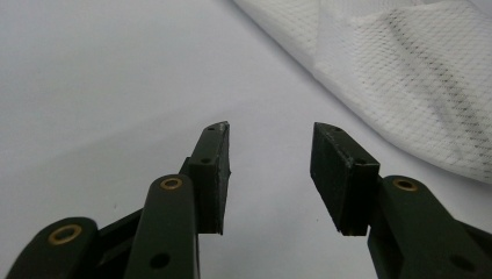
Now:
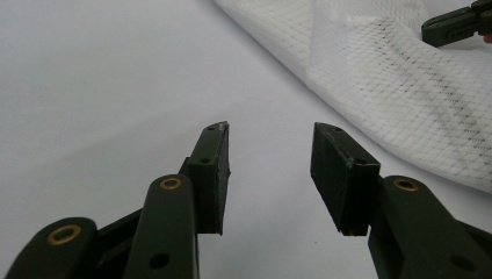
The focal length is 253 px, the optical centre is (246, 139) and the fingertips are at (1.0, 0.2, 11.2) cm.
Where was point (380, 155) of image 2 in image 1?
[378, 144]
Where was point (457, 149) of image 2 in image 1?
[454, 140]
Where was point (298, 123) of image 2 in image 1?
[301, 119]
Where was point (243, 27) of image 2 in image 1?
[253, 17]
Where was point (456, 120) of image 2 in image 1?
[454, 113]
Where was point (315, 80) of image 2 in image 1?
[320, 72]
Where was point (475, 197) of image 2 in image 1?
[472, 187]
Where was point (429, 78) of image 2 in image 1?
[430, 72]
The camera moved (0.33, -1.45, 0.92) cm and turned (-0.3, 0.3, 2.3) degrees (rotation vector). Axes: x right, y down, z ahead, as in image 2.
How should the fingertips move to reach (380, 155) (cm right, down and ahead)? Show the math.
In image 1: (378, 144)
Lens distortion: small
Corrected for the turn = (378, 144) rotated by (0.3, -0.3, -2.3) degrees = (376, 137)
Shift in y = 137 - 155 = -18 px
Pixels from centre = 137 - 139 = -2 px
Depth = (focal length · move down - pixels from centre · move ahead) / shift = (253 · (-1.45) - (-2) · 0.92) / (-18) = (-366.85 - (-1.84)) / (-18) = -365.01 / (-18) = 20.3 cm
Right of the camera = (x - centre x) · depth / focal length = (380 - 246) · 20.3 / 253 = 10.8 cm
Down from the camera = (y - centre y) · depth / focal length = (155 - 139) · 20.3 / 253 = 1.3 cm
From the fingertips = (right, down, depth) - fingertips = (10.8, 1.3, 20.3) - (1.0, 0.2, 11.2) = (9.8, 1.1, 9.1) cm
Between the fingers? no
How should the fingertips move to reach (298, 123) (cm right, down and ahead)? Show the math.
In image 1: (301, 119)
Lens distortion: small
Corrected for the turn = (301, 119) rotated by (0.3, -0.3, -2.3) degrees = (299, 116)
Shift in y = 116 - 123 = -7 px, too small to triangulate
Estimated depth ≈ 18.0 cm
Right of the camera = (x - centre x) · depth / focal length = (298 - 246) · 18.0 / 253 = 3.7 cm
Down from the camera = (y - centre y) · depth / focal length = (123 - 139) · 18.0 / 253 = -1.1 cm
From the fingertips = (right, down, depth) - fingertips = (3.7, -1.1, 18.0) - (1.0, 0.2, 11.2) = (2.7, -1.3, 6.8) cm
Between the fingers? no
